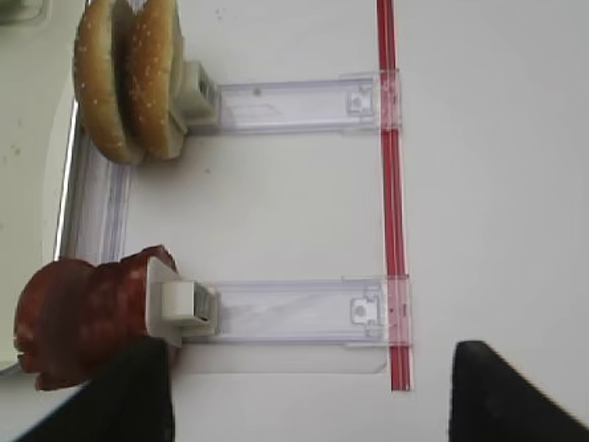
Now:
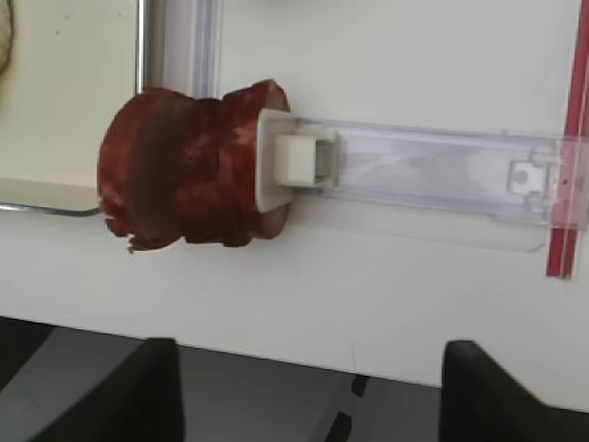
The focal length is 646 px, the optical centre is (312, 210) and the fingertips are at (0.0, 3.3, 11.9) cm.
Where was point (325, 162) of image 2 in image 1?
[207, 308]
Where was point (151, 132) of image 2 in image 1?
[63, 283]
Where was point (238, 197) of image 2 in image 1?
[131, 323]
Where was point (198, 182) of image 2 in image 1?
[99, 319]
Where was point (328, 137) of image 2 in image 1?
[209, 290]
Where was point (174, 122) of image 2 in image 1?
[82, 280]
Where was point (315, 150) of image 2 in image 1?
[194, 290]
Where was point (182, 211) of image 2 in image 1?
[85, 345]
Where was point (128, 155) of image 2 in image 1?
[41, 299]
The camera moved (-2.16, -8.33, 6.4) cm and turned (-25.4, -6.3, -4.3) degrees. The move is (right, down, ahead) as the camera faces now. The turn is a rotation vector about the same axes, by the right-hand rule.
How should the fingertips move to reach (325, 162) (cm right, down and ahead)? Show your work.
Match in image 1: (207, 308)
Lens distortion: small
Without the rotation = (207, 308) rotated by (25.4, 6.3, 4.3) degrees = (282, 10)
Disparity in y = 10 − 162 = -152 px
Pixels from centre = 10 − 210 = -200 px
Depth = (focal length × move down − pixels from centre × move ahead) / disparity = (646 × (-8.33) − (-200) × 6.4) / (-152) = (-5381.18 − (-1280)) / (-152) = -4101.18 / (-152) = 27.0 cm
Right of the camera = (x − centre x) × depth / focal length = (325 − 312) × 27.0 / 646 = 0.5 cm
Down from the camera = (y − centre y) × depth / focal length = (162 − 210) × 27.0 / 646 = -2.0 cm
From the fingertips = (right, down, depth) − fingertips = (0.5, -2.0, 27.0) − (0.0, 3.3, 11.9) = (0.5, -5.3, 15.1) cm
Between the fingers? no
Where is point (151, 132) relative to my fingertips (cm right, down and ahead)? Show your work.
Match in image 1: (63, 283)
Lens distortion: small
Without the rotation = (63, 283) rotated by (25.4, 6.3, 4.3) degrees = (137, -26)
Disparity in y = -26 − 132 = -158 px
Pixels from centre = -26 − 210 = -236 px
Depth = (focal length × move down − pixels from centre × move ahead) / disparity = (646 × (-8.33) − (-236) × 6.4) / (-158) = (-5381.18 − (-1510.4)) / (-158) = -3870.78 / (-158) = 24.5 cm
Right of the camera = (x − centre x) × depth / focal length = (151 − 312) × 24.5 / 646 = -6.1 cm
Down from the camera = (y − centre y) × depth / focal length = (132 − 210) × 24.5 / 646 = -3.0 cm
From the fingertips = (right, down, depth) − fingertips = (-6.1, -3.0, 24.5) − (0.0, 3.3, 11.9) = (-6.1, -6.3, 12.6) cm
Between the fingers? no
